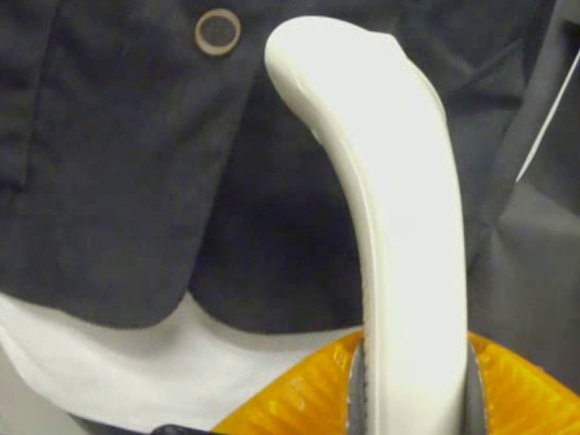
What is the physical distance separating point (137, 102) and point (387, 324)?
16.8cm

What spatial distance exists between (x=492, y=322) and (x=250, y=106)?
0.874 m

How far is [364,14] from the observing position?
189mm

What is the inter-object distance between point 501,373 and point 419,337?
1.10 inches

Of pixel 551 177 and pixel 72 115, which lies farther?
pixel 551 177

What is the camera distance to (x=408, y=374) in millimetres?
107

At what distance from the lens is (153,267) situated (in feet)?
0.787

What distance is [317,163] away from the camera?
0.736 ft

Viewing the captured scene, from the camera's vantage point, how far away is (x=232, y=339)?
0.287 meters

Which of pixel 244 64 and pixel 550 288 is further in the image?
pixel 550 288

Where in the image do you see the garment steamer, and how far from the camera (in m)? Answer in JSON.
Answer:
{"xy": [400, 240], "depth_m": 0.121}

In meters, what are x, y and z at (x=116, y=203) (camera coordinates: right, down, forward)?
(-0.099, -0.005, 0.221)

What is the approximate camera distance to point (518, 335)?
2.609 feet

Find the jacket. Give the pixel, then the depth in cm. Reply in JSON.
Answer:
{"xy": [136, 85], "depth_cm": 19.5}

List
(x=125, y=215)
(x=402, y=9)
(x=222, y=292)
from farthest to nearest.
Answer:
(x=222, y=292) → (x=125, y=215) → (x=402, y=9)

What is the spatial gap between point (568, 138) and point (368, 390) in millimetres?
821

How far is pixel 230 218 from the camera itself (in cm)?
24.5

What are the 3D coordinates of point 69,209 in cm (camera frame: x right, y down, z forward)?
(-13.0, -0.1, 21.7)

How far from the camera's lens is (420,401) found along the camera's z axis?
10.2 cm
